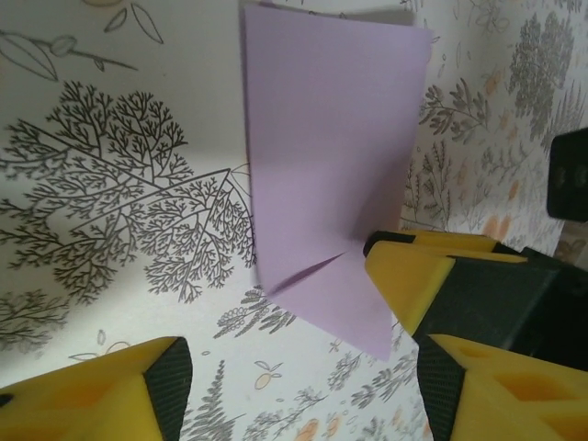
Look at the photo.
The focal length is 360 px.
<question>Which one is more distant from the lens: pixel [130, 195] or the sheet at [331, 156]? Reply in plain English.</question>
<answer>The sheet at [331, 156] is deeper.</answer>
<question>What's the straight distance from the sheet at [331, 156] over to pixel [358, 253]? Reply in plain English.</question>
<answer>About 5.9 cm apart.</answer>
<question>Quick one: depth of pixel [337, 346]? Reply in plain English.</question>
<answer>It's roughly 20.0 cm from the lens.</answer>
